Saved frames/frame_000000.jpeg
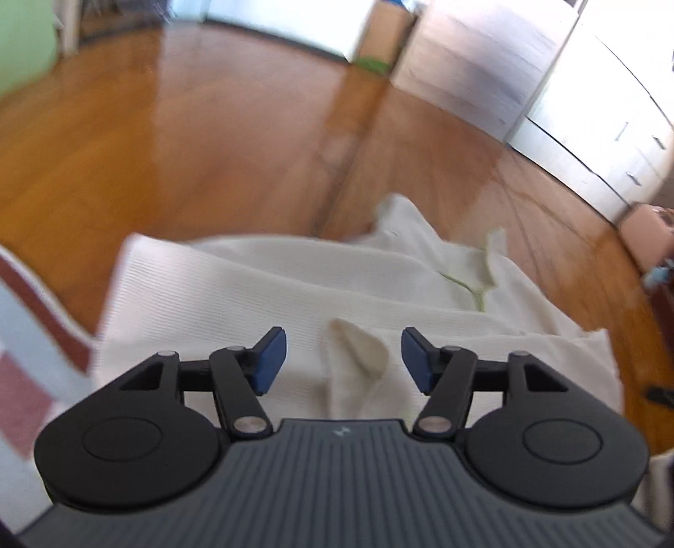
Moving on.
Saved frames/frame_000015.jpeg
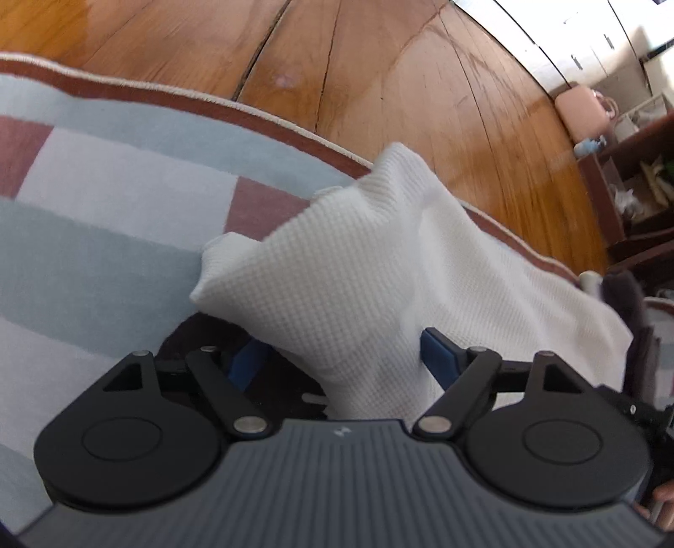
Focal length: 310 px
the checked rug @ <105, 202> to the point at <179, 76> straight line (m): 0.12
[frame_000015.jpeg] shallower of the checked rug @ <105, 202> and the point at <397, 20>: checked rug @ <105, 202>
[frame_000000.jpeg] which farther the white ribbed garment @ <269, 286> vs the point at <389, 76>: point at <389, 76>
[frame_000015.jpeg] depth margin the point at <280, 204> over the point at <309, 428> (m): 0.12
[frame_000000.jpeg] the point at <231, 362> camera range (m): 0.09
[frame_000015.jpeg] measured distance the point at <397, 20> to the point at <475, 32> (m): 0.56
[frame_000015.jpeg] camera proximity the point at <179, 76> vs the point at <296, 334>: point at <296, 334>
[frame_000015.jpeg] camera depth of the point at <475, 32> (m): 0.73
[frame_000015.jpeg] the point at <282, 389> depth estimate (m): 0.15
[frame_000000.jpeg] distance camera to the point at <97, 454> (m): 0.04
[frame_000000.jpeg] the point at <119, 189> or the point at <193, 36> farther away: point at <193, 36>
